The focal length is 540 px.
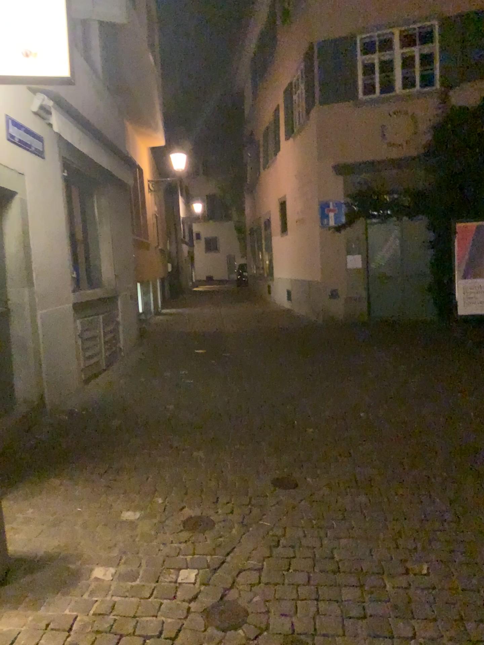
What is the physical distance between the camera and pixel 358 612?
2.30 m

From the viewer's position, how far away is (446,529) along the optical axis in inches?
118

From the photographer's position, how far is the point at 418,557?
8.89 feet

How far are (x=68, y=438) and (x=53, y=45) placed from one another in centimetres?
295

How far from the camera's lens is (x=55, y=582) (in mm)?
2498

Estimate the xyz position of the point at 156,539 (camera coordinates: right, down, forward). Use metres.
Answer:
(-0.46, 1.20, 2.88)

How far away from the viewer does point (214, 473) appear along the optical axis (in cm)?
377

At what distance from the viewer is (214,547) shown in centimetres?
281

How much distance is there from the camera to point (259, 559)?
2.70 meters

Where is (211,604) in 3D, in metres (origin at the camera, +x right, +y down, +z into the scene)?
(-0.13, 1.27, 2.35)

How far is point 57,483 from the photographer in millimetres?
3545

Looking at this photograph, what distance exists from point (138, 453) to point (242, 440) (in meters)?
0.86

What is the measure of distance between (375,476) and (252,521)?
108 cm

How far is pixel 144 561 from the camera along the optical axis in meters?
2.67

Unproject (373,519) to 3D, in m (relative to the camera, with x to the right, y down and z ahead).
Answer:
(0.77, 1.18, 3.11)
